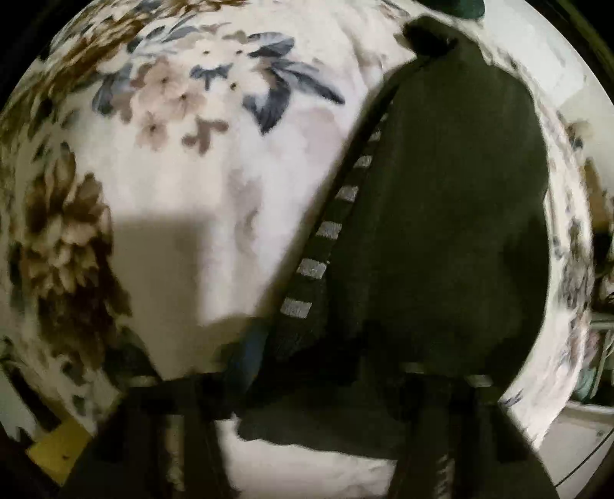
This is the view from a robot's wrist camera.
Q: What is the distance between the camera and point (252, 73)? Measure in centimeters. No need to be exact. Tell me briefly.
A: Point (252, 73) lies at roughly 10 centimeters from the camera.
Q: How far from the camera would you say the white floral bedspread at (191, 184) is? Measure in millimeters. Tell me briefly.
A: The white floral bedspread at (191, 184) appears at a camera distance of 101 millimeters.
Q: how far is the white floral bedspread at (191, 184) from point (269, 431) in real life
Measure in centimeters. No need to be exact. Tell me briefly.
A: distance from point (269, 431) to the white floral bedspread at (191, 184) is roughly 13 centimeters
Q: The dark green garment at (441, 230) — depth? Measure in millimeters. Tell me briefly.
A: From the lens, the dark green garment at (441, 230) is about 116 millimeters away.
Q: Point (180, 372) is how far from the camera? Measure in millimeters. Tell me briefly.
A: Point (180, 372) appears at a camera distance of 106 millimeters.
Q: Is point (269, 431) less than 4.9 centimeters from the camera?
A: no
